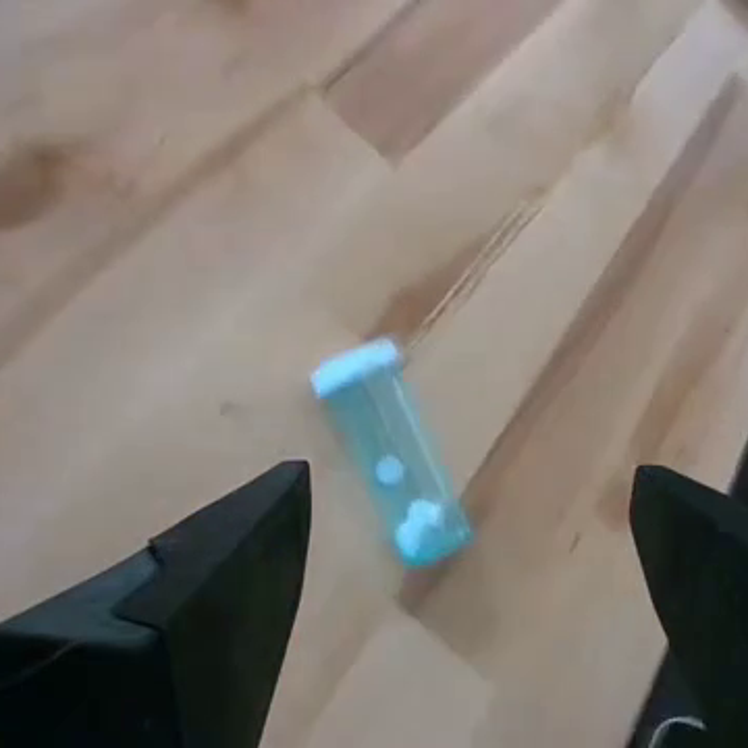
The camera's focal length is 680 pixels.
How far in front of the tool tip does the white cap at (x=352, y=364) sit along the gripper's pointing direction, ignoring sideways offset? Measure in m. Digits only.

0.090

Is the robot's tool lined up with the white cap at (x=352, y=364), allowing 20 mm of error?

no

